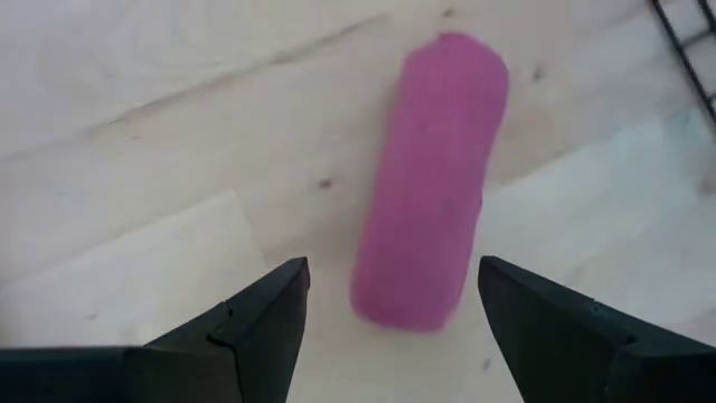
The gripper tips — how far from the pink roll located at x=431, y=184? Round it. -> Something like 5 cm.
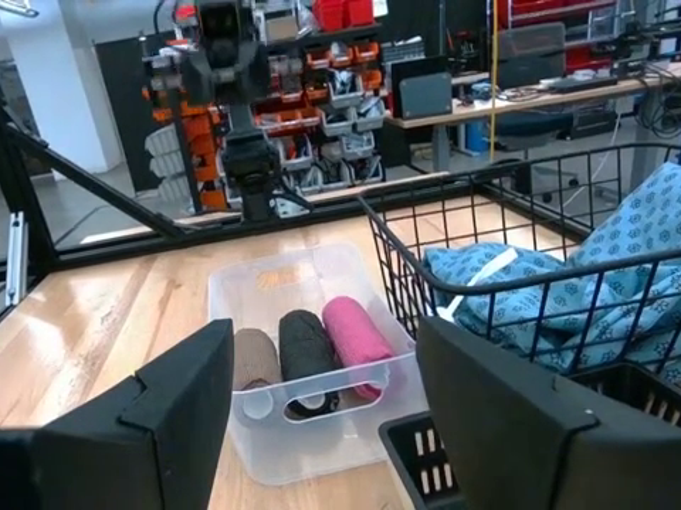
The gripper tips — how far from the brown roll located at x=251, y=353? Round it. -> Something like 25 cm.
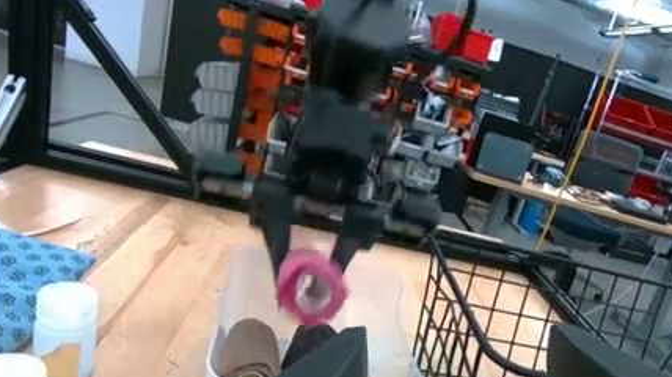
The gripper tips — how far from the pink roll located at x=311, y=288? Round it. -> Something like 26 cm.
